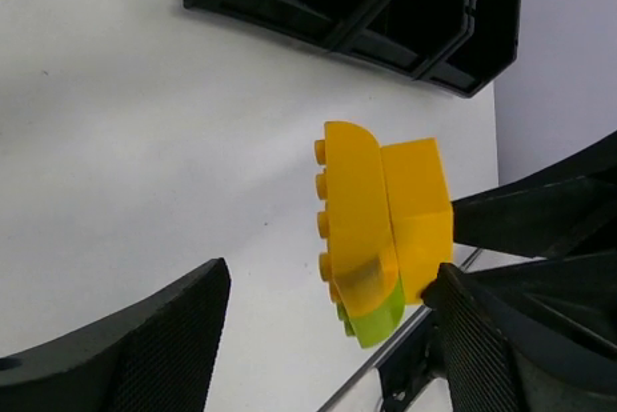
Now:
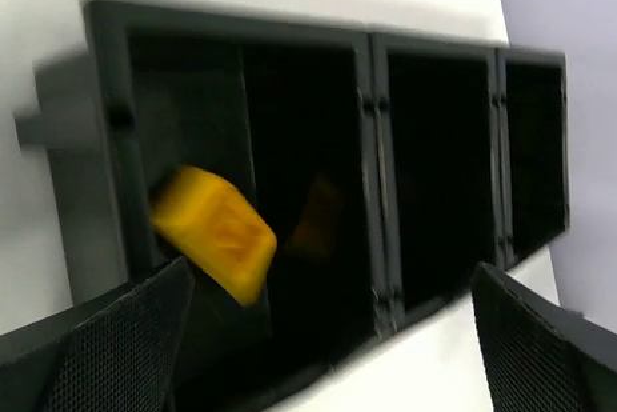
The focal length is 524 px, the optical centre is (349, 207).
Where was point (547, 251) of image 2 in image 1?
[494, 131]
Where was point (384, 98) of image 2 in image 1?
out of view
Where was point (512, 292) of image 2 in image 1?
on the gripper
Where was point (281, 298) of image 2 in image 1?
out of view
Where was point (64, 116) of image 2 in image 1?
out of view
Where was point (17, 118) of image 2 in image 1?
out of view
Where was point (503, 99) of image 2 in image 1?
out of view
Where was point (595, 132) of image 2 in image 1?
[543, 28]
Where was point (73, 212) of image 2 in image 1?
out of view
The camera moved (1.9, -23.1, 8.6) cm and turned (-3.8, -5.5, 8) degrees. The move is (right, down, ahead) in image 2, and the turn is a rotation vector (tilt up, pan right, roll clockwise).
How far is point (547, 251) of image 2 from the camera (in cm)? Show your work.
Match in image 1: (494, 131)
Lens distortion: small
Corrected for the turn = (494, 131) rotated by (3.8, 5.5, -8) degrees = (537, 68)
Shift in y = 68 - 251 = -183 px
Pixels from centre = 68 - 207 = -139 px
Depth = (focal length · move down - pixels from centre · move ahead) / shift = (524 · (-23.1) - (-139) · 8.6) / (-183) = (-12104.4 - (-1195.4)) / (-183) = -10909 / (-183) = 59.6 cm
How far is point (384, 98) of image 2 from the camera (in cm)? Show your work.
Match in image 1: out of view, so can't triangulate
Depth by eye ≈ 23.3 cm
